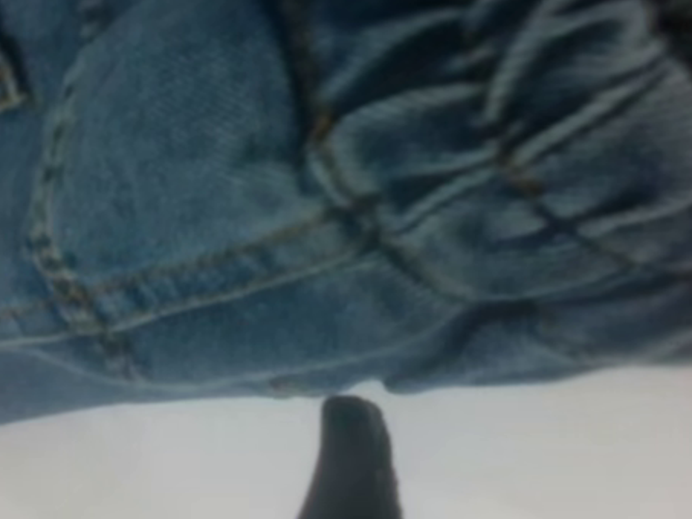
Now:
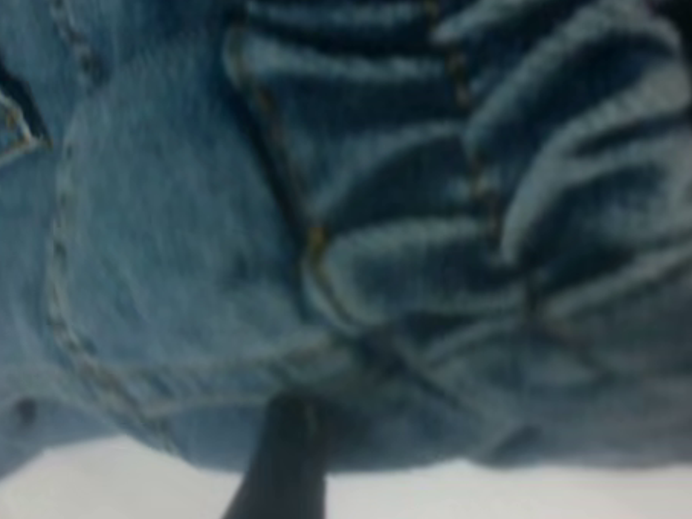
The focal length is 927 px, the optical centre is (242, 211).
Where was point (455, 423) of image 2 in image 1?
[412, 308]
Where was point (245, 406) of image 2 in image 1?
[220, 304]
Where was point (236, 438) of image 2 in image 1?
[201, 343]
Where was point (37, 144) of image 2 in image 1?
[20, 100]
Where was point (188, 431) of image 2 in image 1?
[155, 346]
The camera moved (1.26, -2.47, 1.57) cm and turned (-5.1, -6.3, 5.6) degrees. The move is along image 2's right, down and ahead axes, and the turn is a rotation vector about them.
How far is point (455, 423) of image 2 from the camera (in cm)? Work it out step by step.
Match in image 1: (412, 308)
Lens distortion: small
Without the rotation = (412, 308) rotated by (5.1, 6.3, -5.6) degrees = (524, 204)
Parallax in y = 204 - 423 = -219 px
Pixels from centre = 204 - 211 = -7 px
Depth = (focal length × move down - pixels from centre × move ahead) / parallax = (927 × (-2.47) - (-7) × 1.57) / (-219) = (-2289.69 - (-10.99)) / (-219) = -2278.7 / (-219) = 10.4 cm
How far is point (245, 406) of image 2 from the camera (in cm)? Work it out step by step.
Match in image 1: (220, 304)
Lens distortion: small
Without the rotation = (220, 304) rotated by (5.1, 6.3, -5.6) degrees = (327, 218)
Parallax in y = 218 - 406 = -188 px
Pixels from centre = 218 - 211 = 7 px
Depth = (focal length × move down - pixels from centre × move ahead) / parallax = (927 × (-2.47) - 7 × 1.57) / (-188) = (-2289.69 - 10.99) / (-188) = -2300.68 / (-188) = 12.2 cm
